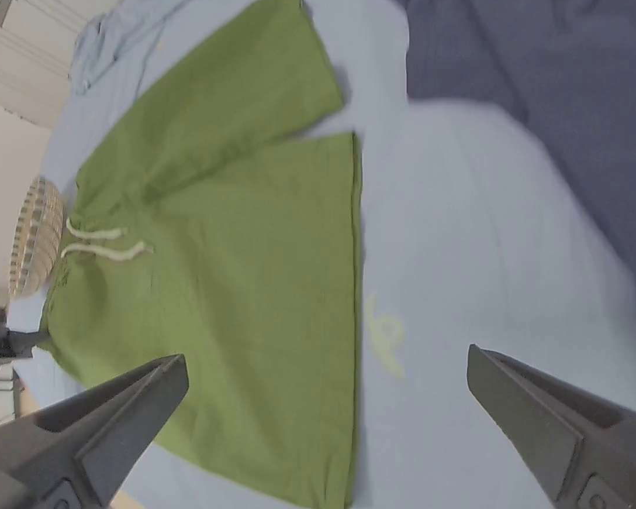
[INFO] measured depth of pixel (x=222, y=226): 26 cm
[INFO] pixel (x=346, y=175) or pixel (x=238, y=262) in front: pixel (x=346, y=175)
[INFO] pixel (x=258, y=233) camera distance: 24 cm
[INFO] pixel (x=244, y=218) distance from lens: 25 cm
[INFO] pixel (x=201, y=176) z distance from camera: 28 cm
